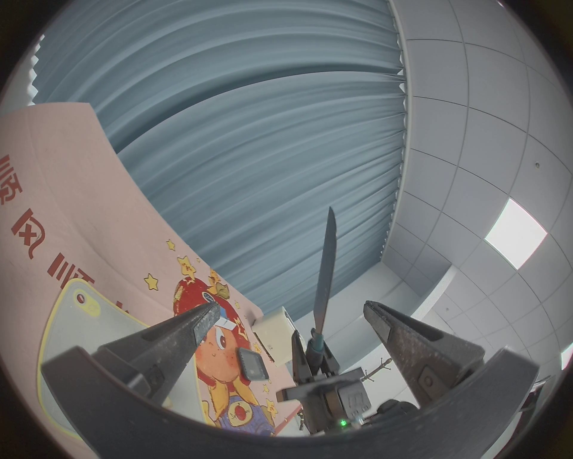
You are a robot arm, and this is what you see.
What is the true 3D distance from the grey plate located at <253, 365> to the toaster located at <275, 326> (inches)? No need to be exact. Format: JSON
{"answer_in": 8}
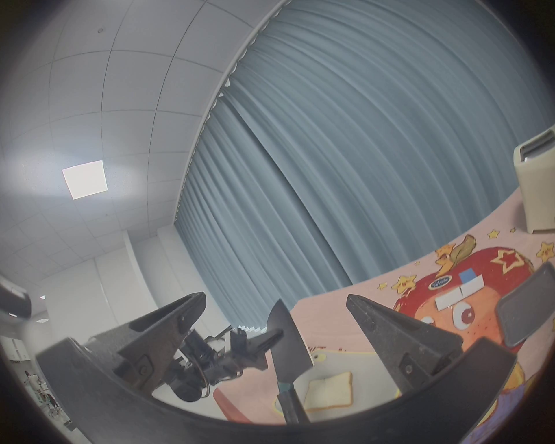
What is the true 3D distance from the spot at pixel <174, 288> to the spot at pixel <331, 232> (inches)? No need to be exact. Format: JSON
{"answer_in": 140}
